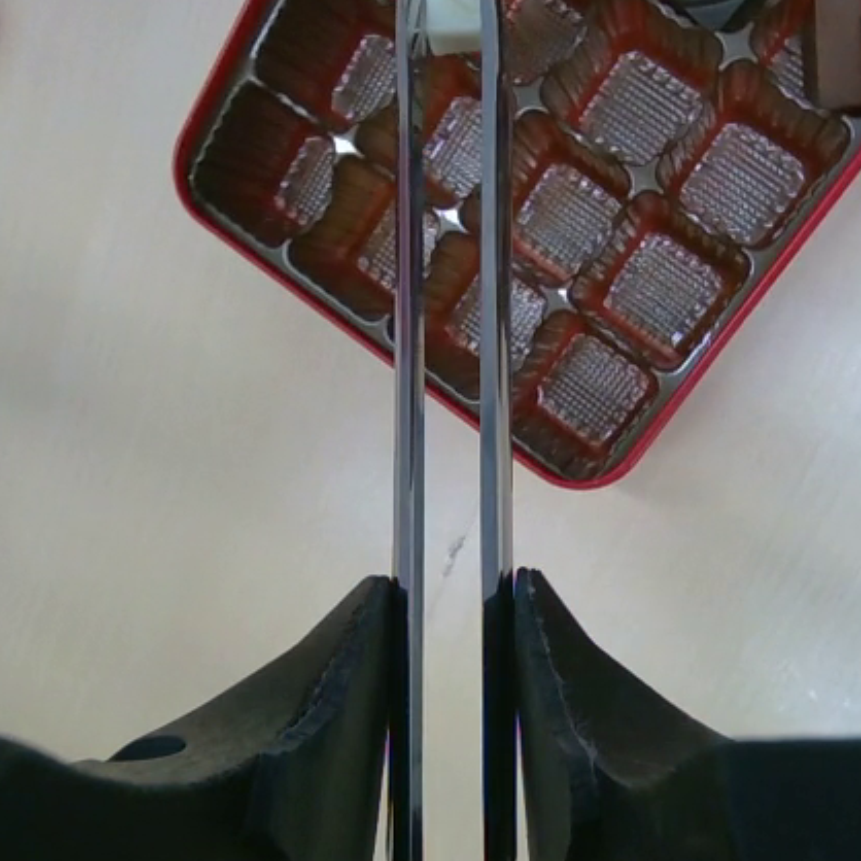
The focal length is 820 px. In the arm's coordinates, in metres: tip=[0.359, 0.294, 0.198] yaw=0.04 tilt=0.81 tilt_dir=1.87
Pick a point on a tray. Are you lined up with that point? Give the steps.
Tray: at (678, 165)
Spot straight below the gripper: (587, 492)
Error right in the image ≈ 0.034 m
Error up in the image ≈ 0.113 m
Image right, in the arm's axes = (cos(yaw), sin(yaw)) = (cos(0.04), sin(0.04)) = (0.999, 0.040)
Image up, in the arm's axes = (-sin(yaw), cos(yaw)) = (-0.040, 0.999)
Move = error right · image right + error up · image up = 0.034 · (0.999, 0.040) + 0.113 · (-0.040, 0.999) = (0.029, 0.114) m
Goal = tip + move = (0.359, 0.294) + (0.029, 0.114) = (0.388, 0.408) m
Length of the move = √(0.029² + 0.114²) = 0.118 m
Lined up (within 0.02 m)? 0.118 ≥ 0.02, so no
